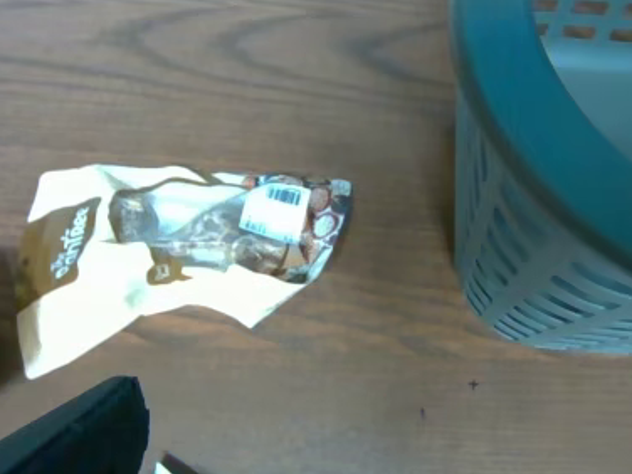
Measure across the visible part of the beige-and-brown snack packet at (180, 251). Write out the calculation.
True span ~ 21.2 cm
Edges: (18, 278), (341, 226)
Apparent span = sqrt((341 - 18)**2 + (278 - 226)**2) = 327 px
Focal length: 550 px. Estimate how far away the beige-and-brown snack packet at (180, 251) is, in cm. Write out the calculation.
Depth = focal length * true span / apparent span = 550 * 21.2 / 327 = 35.7 cm
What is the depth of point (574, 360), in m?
0.364
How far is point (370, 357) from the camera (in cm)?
36.1
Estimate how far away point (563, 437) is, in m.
0.344
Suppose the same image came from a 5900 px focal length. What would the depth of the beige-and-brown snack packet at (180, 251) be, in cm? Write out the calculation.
Depth = focal length * true span / apparent span = 5900 * 21.2 / 327 = 382.5 cm
